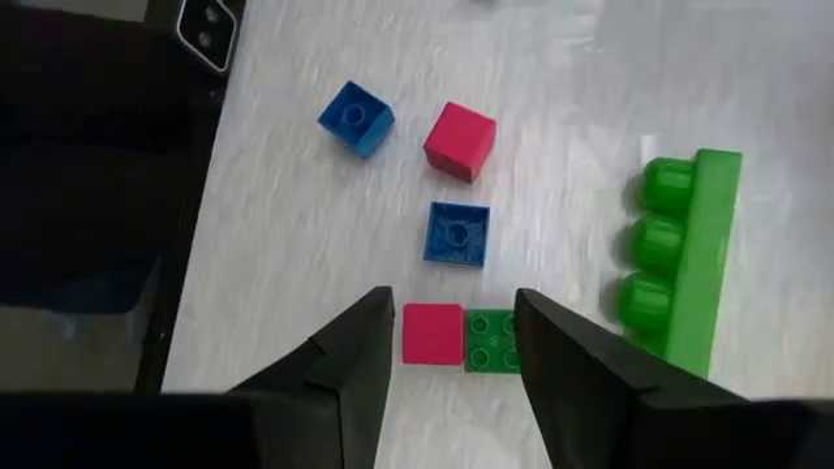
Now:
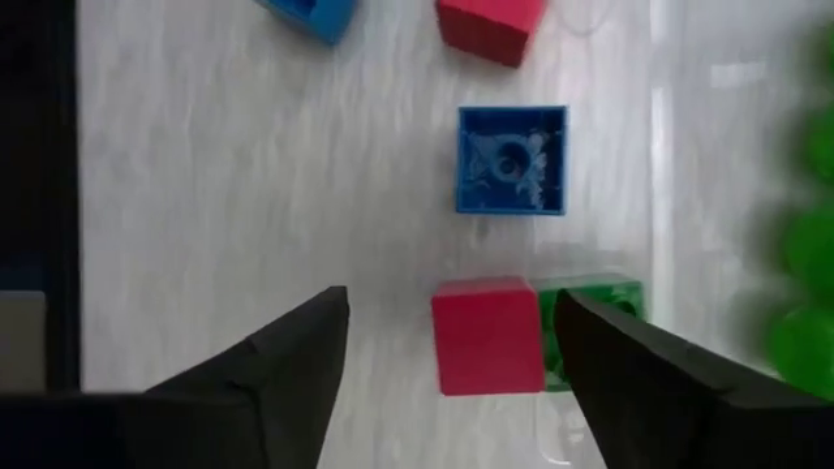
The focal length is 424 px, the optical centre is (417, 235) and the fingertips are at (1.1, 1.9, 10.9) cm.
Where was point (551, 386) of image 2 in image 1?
[469, 369]
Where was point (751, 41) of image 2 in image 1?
[601, 185]
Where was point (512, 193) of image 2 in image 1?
[457, 253]
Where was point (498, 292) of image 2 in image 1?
[439, 304]
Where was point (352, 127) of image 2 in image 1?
[371, 206]
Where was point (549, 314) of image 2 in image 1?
[470, 324]
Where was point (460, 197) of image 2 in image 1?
[426, 252]
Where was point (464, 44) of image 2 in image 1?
[441, 168]
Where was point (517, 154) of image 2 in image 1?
[462, 231]
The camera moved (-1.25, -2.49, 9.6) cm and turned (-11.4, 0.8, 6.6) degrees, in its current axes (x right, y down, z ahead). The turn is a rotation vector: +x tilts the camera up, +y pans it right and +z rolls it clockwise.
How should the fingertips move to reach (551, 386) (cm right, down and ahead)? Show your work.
Same point in image 1: (469, 369)
Lens distortion: small
Corrected for the turn = (469, 369) rotated by (11.4, -0.8, -6.6) degrees = (471, 274)
Disparity in y = 274 - 386 = -112 px
Pixels from centre = 274 - 235 = 39 px
Depth = (focal length × move down - pixels from centre × move ahead) / disparity = (424 × (-2.49) - 39 × 9.6) / (-112) = (-1055.76 - 374.4) / (-112) = -1430.16 / (-112) = 12.8 cm
Right of the camera = (x - centre x) × depth / focal length = (551 - 417) × 12.8 / 424 = 4.0 cm
Down from the camera = (y - centre y) × depth / focal length = (386 - 235) × 12.8 / 424 = 4.6 cm
From the fingertips = (right, down, depth) - fingertips = (4.0, 4.6, 12.8) - (1.1, 1.9, 10.9) = (2.9, 2.7, 1.9) cm
Between the fingers? no
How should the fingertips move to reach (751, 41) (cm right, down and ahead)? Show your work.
Same point in image 1: (601, 185)
Lens distortion: small
Corrected for the turn = (601, 185) rotated by (11.4, -0.8, -6.6) degrees = (591, 75)
Disparity in x = 591 - 751 = -160 px
Pixels from centre = 591 - 417 = 174 px
Depth = (focal length × move right - pixels from centre × move ahead) / disparity = (424 × (-1.25) - 174 × 9.6) / (-160) = (-530 - 1670.4) / (-160) = -2200.4 / (-160) = 13.8 cm
Right of the camera ≈ 11.0 cm
Down from the camera ≈ -6.4 cm
From the fingertips = (right, down, depth) - fingertips = (11.0, -6.4, 13.8) - (1.1, 1.9, 10.9) = (9.9, -8.3, 2.9) cm
Between the fingers? no
